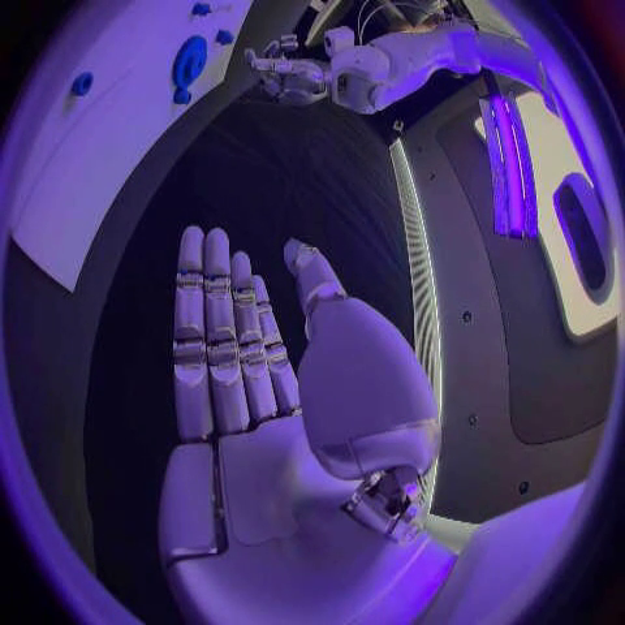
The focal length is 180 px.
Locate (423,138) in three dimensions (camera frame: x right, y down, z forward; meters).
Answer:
(1.561, -1.838, 1.593)

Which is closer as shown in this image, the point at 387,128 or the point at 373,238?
the point at 373,238

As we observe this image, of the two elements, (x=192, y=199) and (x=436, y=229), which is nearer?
(x=192, y=199)

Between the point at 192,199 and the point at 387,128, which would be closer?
the point at 192,199

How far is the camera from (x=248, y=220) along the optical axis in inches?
25.30

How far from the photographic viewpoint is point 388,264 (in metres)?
1.17

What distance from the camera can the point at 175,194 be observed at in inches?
18.90

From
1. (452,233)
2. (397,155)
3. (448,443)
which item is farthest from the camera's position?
(397,155)

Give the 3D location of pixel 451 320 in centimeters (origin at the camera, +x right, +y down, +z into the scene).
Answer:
(114.3, 6.3, 111.2)

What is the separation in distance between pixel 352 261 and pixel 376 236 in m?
0.39

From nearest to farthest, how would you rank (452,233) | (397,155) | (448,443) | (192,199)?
(192,199), (448,443), (452,233), (397,155)

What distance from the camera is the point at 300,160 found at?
0.88 m

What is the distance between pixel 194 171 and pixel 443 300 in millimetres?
1762

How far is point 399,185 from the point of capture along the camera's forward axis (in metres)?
1.71

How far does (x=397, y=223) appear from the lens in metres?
1.44

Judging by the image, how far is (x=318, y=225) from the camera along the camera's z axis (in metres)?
0.85

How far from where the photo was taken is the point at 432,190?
1438mm

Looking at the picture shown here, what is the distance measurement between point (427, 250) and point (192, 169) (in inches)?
72.16

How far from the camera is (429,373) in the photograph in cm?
106.8

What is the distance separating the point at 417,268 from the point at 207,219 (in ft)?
5.04

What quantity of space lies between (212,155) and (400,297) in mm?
1317

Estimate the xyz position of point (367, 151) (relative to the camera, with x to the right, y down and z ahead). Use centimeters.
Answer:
(64.3, -133.8, 149.2)

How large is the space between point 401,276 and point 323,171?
0.85m
